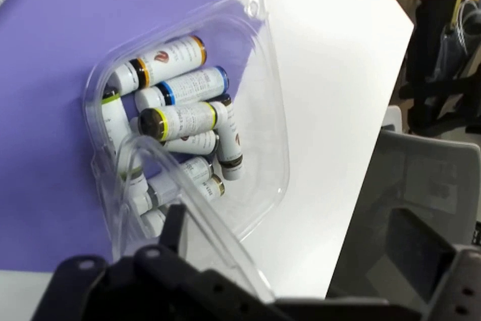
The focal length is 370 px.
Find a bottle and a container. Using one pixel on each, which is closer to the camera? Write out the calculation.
Bottle: at (178, 56), depth ≈ 27.6 cm
Container: at (228, 22), depth ≈ 32.4 cm
Comparison: 27.6 < 32.4
Closer: bottle
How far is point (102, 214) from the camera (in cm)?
29.1
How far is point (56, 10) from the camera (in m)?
0.23
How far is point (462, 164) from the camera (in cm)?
76.8
